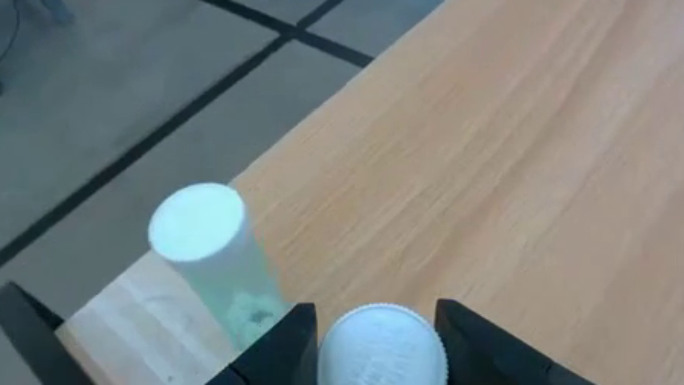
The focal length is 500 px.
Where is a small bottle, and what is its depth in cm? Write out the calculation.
Position in the image: (202, 236)
Opposite edges: (191, 287), (252, 234)
Size in the image = √((252 - 191)² + (287 - 234)²) = 81 px
True size ≈ 2.2 cm
Distance = focal length × true size / size in the image = 500 × 2.2 / 81 = 13.6 cm
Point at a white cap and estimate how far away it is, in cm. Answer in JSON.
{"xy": [380, 352], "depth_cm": 9.3}
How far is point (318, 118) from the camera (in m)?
0.237
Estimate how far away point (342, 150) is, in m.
0.222
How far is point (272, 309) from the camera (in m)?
0.156
